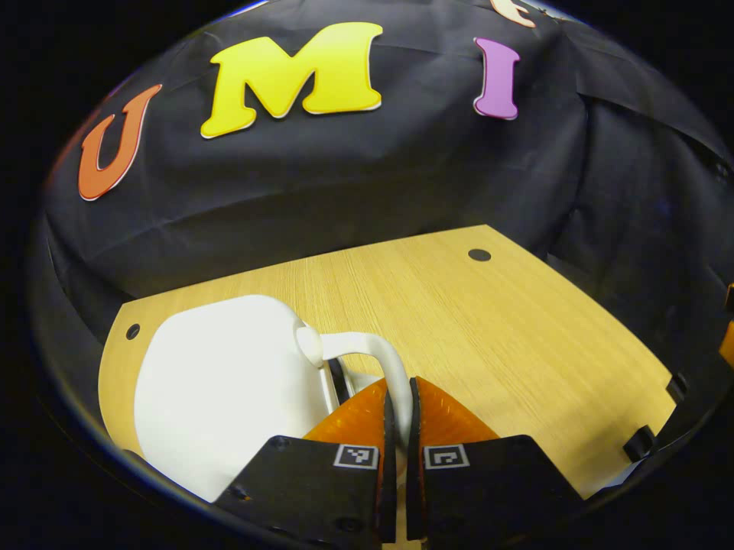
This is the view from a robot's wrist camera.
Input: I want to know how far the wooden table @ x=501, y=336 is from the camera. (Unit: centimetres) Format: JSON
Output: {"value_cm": 30.5}
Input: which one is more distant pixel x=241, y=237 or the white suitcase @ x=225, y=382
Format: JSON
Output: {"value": "pixel x=241, y=237"}
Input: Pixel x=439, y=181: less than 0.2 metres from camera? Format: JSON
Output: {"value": false}
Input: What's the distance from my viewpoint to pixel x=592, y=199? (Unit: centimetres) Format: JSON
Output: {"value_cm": 48.1}
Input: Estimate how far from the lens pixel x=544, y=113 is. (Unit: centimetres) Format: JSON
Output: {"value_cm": 36.8}
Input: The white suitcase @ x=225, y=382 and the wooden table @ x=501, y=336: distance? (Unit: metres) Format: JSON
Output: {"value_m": 0.342}
